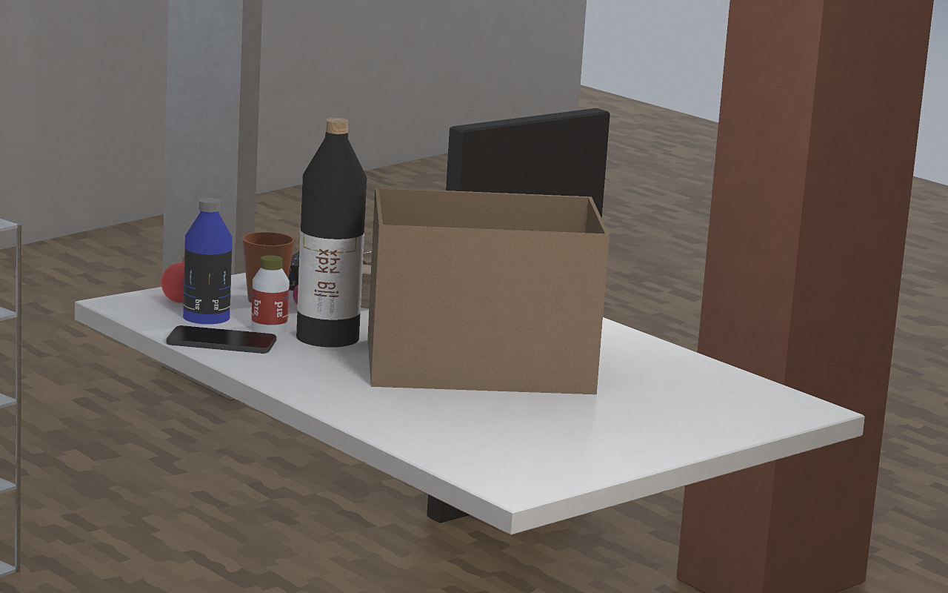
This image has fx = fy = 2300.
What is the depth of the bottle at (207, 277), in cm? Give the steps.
Real size ≈ 17.9 cm
Edges: (206, 324), (209, 198)
Apparent size = √((209 − 206)² + (324 − 198)²) = 126 px
Depth = focal length × real size ÷ apparent size = 2300 × 17.9 ÷ 126 = 326.7 cm
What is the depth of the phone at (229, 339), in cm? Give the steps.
Real size ≈ 14.4 cm
Edges: (170, 334), (273, 344)
Apparent size = √((273 − 170)² + (344 − 334)²) = 103 px
Depth = focal length × real size ÷ apparent size = 2300 × 14.4 ÷ 103 = 321.6 cm
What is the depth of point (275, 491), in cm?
487.3
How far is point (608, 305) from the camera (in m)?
6.34
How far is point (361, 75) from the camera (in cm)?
755.1
